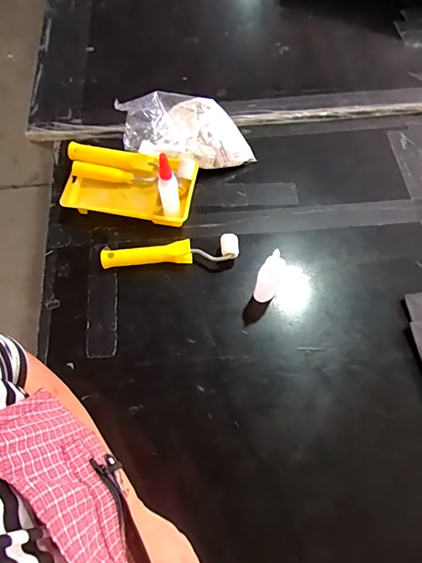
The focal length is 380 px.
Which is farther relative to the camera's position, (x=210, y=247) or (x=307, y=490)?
(x=210, y=247)

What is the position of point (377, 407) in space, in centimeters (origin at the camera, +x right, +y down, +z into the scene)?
(21.4, 16.1, 49.3)

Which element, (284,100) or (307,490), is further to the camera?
(284,100)

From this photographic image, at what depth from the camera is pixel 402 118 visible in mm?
703

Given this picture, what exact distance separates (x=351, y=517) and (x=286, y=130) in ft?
1.928

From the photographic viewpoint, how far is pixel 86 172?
0.614m

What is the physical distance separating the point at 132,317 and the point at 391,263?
39.4 centimetres

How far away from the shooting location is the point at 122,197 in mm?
622

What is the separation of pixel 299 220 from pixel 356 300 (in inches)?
6.07

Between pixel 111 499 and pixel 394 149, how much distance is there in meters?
0.668

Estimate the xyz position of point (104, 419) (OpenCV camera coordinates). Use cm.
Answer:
(-13.7, 17.7, 49.3)

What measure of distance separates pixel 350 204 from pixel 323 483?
1.353 ft

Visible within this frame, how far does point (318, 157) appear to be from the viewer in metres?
0.649

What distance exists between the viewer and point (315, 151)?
0.654 metres

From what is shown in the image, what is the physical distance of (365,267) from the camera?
22.79 inches

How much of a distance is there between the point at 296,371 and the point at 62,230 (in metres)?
0.415

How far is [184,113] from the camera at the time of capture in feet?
2.073

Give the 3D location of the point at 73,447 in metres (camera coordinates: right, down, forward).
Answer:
(-0.104, 0.125, 0.290)

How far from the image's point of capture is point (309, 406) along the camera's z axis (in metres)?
0.499

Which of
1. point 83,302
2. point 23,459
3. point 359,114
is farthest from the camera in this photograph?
point 359,114

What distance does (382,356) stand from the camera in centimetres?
51.7

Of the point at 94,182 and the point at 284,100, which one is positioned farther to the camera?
the point at 284,100

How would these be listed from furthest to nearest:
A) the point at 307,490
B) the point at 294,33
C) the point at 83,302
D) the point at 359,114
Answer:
the point at 294,33 > the point at 359,114 > the point at 83,302 > the point at 307,490
